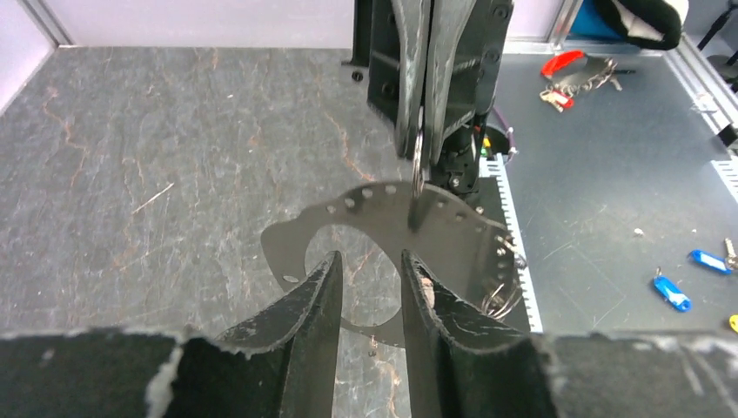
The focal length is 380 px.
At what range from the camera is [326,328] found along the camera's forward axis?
97 mm

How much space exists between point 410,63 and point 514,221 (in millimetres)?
448

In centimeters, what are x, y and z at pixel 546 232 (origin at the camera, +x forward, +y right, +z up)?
(51.8, 23.6, -3.1)

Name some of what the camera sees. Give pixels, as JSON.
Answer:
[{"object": "keyring", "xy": [418, 168]}]

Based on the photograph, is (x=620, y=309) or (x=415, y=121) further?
(x=620, y=309)

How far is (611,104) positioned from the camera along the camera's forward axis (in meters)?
0.670

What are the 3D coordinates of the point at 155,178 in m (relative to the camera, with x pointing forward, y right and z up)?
(0.562, -0.330, 0.048)

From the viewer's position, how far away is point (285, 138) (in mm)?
612

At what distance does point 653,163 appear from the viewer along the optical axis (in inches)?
23.36

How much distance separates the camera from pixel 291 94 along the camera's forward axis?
67.1cm

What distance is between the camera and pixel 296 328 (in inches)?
3.01

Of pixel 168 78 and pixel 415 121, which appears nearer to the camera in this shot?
pixel 415 121

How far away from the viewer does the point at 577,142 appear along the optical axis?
615mm

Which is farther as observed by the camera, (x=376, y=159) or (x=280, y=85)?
(x=280, y=85)

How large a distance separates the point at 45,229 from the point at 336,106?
1.506 feet

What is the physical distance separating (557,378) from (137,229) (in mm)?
589

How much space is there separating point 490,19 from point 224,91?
0.617m

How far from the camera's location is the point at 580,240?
0.511 meters
